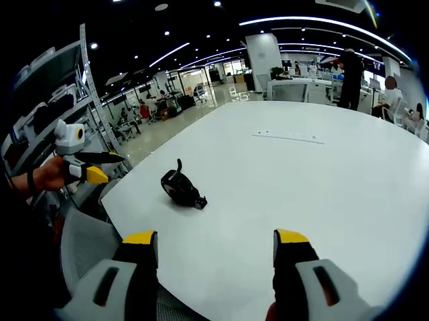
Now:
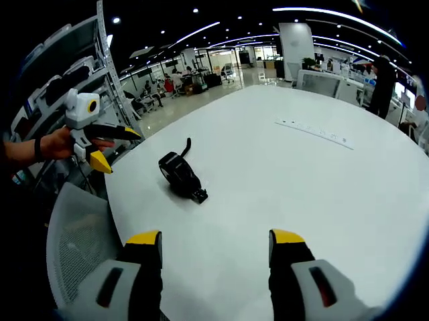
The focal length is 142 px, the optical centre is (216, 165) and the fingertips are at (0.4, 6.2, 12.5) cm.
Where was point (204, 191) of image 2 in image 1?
[203, 198]
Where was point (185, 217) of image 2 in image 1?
[189, 224]
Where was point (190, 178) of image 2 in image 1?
[190, 189]
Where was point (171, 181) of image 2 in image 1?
[173, 195]
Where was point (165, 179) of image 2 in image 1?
[166, 194]
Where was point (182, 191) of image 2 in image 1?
[185, 201]
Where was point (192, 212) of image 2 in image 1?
[195, 219]
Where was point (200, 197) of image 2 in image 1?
[201, 204]
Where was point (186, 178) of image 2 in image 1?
[187, 190]
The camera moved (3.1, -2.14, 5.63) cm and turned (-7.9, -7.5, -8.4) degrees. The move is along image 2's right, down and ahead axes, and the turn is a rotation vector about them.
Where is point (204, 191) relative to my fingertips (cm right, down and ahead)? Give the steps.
Same point in image 1: (203, 198)
Lens distortion: small
Without the rotation = (203, 198) rotated by (7.9, 7.5, 8.4) degrees = (219, 177)
Disparity in x = 219 - 204 = 15 px
Pixels from centre = 219 - 216 = 3 px
Depth = (focal length × move right - pixels from centre × move ahead) / disparity = (142 × 3.1 - 3 × 5.63) / 15 = (440.2 - 16.89) / 15 = 423.31 / 15 = 28.2 cm
Right of the camera ≈ -2.6 cm
Down from the camera ≈ 5.2 cm
Offset = (right, down, depth) - fingertips = (-2.6, 5.2, 28.2) - (0.4, 6.2, 12.5) = (-3.0, -1.0, 15.7) cm
Would closing now pinch that exact spot? no
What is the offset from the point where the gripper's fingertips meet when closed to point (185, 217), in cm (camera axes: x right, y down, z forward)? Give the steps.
Same point in image 1: (189, 224)
Lens distortion: small
Without the rotation = (189, 224) rotated by (7.9, 7.5, 8.4) degrees = (202, 198)
Disparity in y = 198 - 217 = -19 px
Pixels from centre = 198 - 165 = 33 px
Depth = (focal length × move down - pixels from centre × move ahead) / disparity = (142 × (-2.14) - 33 × 5.63) / (-19) = (-303.88 - 185.79) / (-19) = -489.67 / (-19) = 25.8 cm
Right of the camera ≈ -6.1 cm
Down from the camera ≈ 10.1 cm
Offset = (right, down, depth) - fingertips = (-6.1, 10.1, 25.8) - (0.4, 6.2, 12.5) = (-6.5, 3.9, 13.3) cm
Would closing now pinch that exact spot? no
